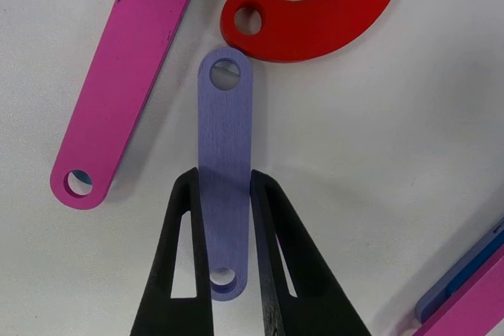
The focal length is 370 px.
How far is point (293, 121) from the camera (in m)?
0.129
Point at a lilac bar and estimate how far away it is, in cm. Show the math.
Position in the image: (225, 138)
Endpoints: (221, 300), (226, 47)
Span in pixels = √((226 − 221)² + (300 − 47)²) = 253 px
Physical span ≈ 8.5 cm
Depth = focal length × physical span ÷ span in pixels = 370 × 8.5 ÷ 253 = 12.4 cm
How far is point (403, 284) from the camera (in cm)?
14.6
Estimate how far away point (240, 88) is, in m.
0.119
